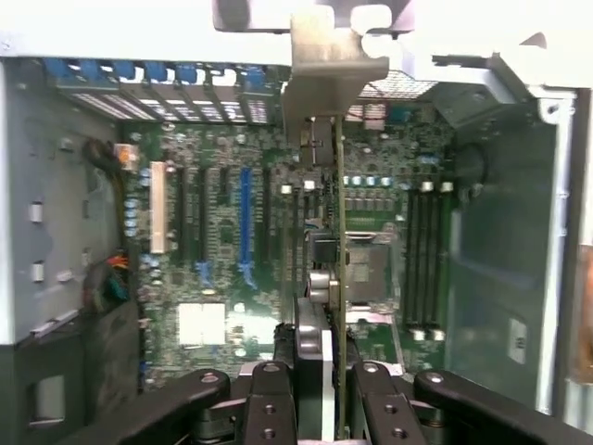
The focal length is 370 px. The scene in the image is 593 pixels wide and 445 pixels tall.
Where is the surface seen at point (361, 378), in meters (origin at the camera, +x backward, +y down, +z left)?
(-0.100, 0.042, -0.018)

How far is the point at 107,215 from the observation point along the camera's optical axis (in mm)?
329

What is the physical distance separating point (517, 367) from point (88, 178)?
0.36 metres

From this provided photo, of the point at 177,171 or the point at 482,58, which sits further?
the point at 177,171

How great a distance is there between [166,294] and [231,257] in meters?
0.07

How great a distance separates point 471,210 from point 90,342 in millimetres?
331

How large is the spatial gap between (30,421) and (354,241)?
0.28 meters

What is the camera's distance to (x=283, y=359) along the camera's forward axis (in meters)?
0.12

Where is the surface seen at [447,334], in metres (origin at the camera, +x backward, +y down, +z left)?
(-0.370, 0.110, -0.155)

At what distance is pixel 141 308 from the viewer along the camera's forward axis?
0.36 m

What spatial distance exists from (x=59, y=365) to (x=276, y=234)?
20.1 centimetres

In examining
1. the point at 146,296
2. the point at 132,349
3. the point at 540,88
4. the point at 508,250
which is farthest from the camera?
the point at 146,296

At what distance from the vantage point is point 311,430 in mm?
112

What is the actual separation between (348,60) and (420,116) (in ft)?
0.95

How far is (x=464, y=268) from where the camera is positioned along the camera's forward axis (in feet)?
1.12

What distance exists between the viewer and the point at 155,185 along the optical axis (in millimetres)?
341

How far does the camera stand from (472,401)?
0.291ft

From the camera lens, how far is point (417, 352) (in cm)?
37.6

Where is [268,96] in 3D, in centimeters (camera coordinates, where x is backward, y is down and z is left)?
(-24.9, -8.9, 1.9)

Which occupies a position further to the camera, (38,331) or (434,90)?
(434,90)

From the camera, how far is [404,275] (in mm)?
368

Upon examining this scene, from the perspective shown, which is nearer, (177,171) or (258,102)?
(258,102)

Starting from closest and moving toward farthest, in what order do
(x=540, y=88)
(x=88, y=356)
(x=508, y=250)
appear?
1. (x=540, y=88)
2. (x=88, y=356)
3. (x=508, y=250)
